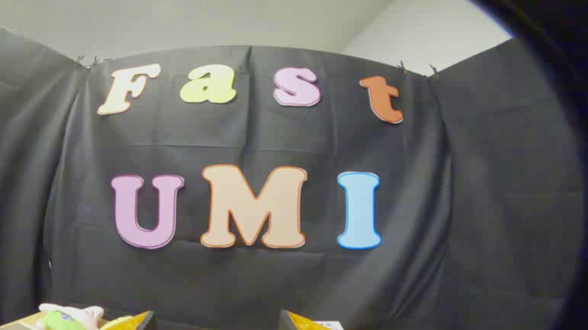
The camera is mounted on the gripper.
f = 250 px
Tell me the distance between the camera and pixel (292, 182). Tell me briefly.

Somewhere near 88.8 cm.

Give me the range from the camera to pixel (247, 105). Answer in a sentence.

The camera is 97.0 cm from pixel (247, 105).

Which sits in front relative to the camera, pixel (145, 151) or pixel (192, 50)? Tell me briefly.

Looks like pixel (145, 151).

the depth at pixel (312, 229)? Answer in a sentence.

That's 84.7 cm.

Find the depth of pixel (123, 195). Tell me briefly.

Somewhere near 79.0 cm.

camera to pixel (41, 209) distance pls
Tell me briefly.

62.6 cm, roughly.

